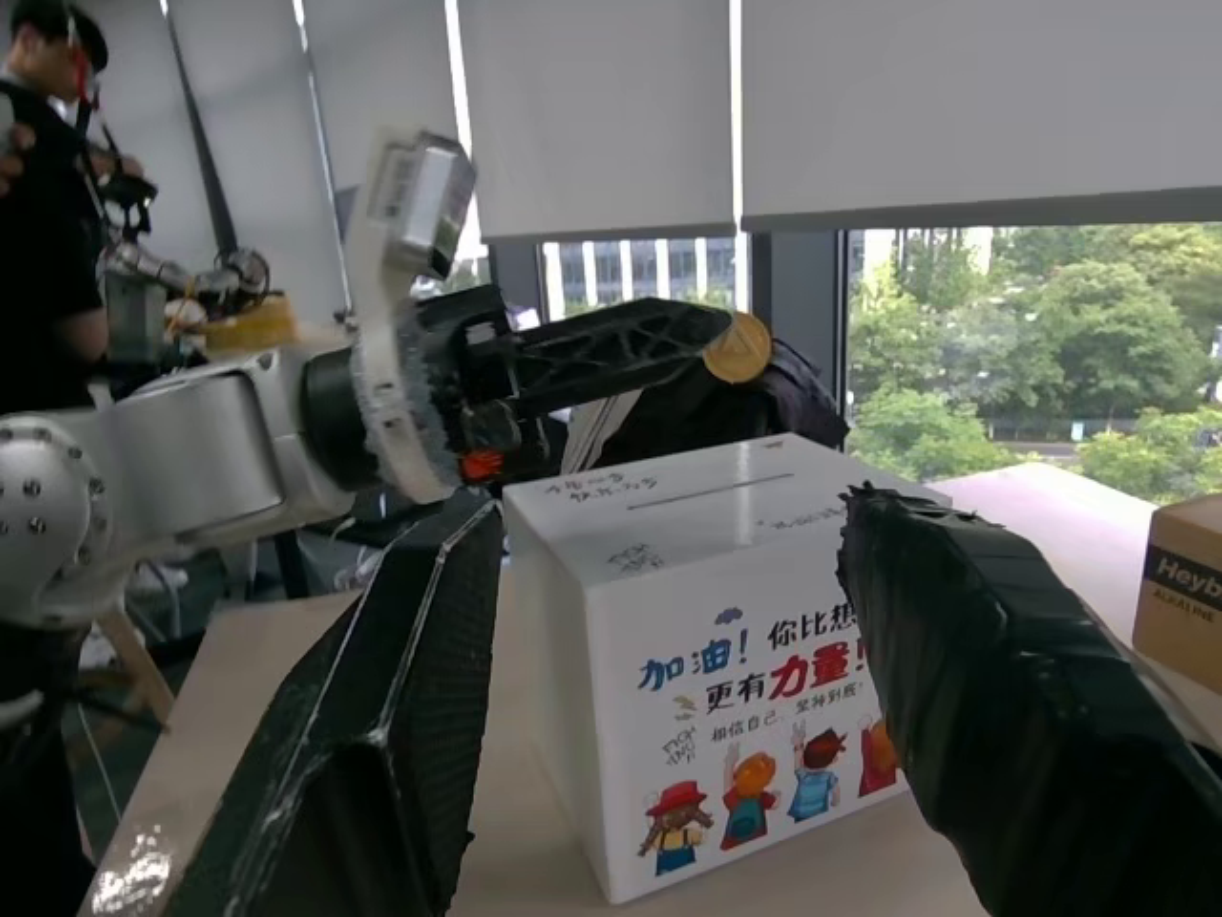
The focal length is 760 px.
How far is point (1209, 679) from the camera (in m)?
0.41
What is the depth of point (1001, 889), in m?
0.07
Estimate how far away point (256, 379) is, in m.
0.23
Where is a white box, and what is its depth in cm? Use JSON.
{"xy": [707, 686], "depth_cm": 29.3}
